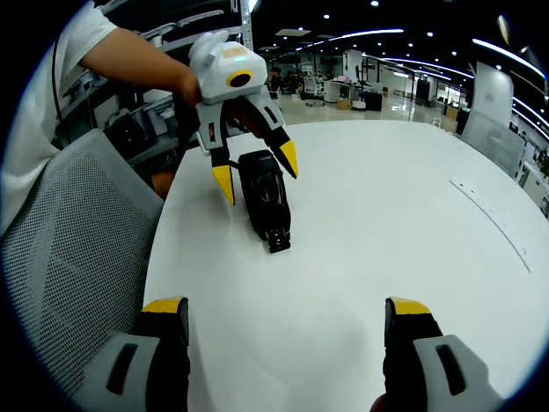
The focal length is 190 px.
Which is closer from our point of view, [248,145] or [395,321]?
[395,321]

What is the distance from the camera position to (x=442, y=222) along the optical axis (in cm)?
19.7

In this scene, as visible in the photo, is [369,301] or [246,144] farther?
[246,144]

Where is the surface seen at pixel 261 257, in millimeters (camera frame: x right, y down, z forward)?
(-14, 56, 199)

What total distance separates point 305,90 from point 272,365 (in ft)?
18.62

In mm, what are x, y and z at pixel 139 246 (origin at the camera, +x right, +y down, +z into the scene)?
(-209, 60, 228)

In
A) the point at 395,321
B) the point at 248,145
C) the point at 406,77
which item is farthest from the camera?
the point at 406,77

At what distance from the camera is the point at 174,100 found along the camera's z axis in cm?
82.0

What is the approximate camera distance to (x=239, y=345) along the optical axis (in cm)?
12.6

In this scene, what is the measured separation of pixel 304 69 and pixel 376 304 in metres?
6.65

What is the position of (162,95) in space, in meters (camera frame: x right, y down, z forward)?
(-1.397, -1.376, 1.705)

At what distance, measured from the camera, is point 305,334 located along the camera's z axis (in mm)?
129

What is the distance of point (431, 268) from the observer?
14.9 centimetres

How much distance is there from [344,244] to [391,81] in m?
6.51

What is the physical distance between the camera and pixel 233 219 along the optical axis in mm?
253

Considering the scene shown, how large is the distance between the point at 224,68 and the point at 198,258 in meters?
0.21

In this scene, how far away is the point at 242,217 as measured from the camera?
255 mm

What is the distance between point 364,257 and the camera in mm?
181

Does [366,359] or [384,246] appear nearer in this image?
[366,359]

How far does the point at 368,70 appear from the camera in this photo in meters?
4.06

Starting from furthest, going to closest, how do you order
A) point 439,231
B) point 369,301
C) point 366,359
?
point 439,231 > point 369,301 > point 366,359

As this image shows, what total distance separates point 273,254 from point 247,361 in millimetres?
116

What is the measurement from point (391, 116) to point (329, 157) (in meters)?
4.66
